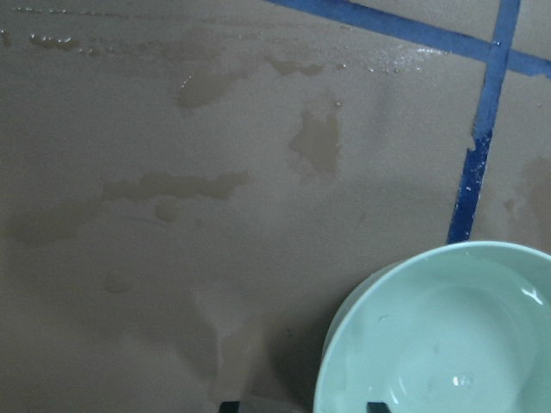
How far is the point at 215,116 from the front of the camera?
0.174 m

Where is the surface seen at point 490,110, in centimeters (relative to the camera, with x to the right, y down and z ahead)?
(9.8, -4.5, 18.4)

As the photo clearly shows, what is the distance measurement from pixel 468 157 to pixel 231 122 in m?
0.109

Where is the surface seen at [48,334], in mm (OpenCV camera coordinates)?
(-96, 53, 168)

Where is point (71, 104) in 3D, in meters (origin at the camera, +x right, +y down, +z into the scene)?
(-0.086, -0.044, 0.169)

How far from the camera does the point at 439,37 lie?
0.182 meters

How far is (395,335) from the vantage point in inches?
6.72

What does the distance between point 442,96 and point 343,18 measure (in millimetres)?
57

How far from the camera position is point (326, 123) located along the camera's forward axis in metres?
0.178

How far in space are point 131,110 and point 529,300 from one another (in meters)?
0.183

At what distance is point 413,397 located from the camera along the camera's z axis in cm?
17.2

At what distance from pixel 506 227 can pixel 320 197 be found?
0.287ft

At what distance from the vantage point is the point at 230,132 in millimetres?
174

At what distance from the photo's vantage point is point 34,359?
168 mm

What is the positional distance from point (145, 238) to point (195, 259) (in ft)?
0.075

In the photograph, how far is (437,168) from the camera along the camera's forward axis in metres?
0.181

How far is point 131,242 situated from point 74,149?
0.046 metres

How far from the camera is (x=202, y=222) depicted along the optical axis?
6.82 inches
